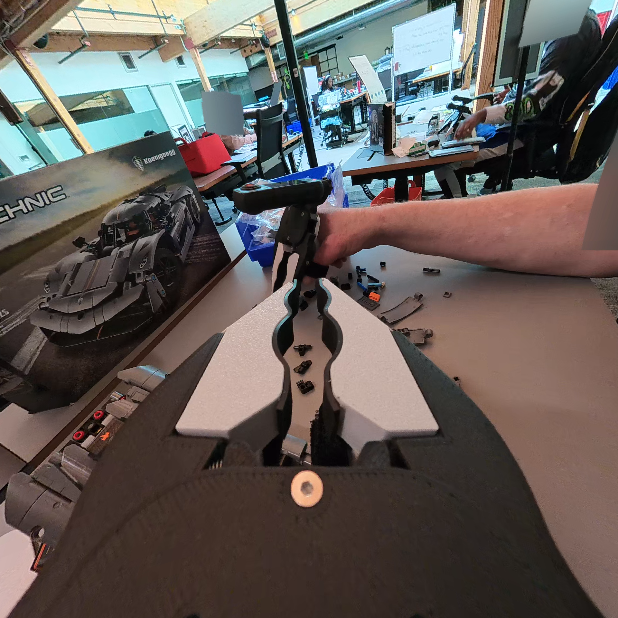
point [511, 277] depth value (m) ... 0.352
point-to-point distance point [17, 450]–point [232, 184] (m) ... 2.415
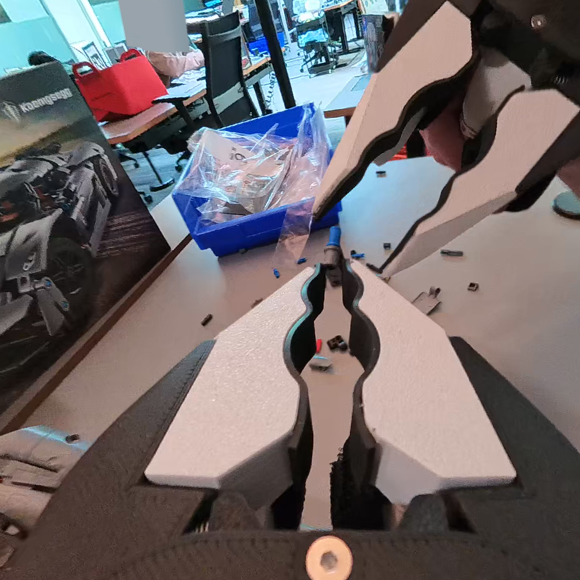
point [358, 428] depth value (m) ... 0.069
point-to-point distance point [358, 428]–point [449, 203] (m) ... 0.113
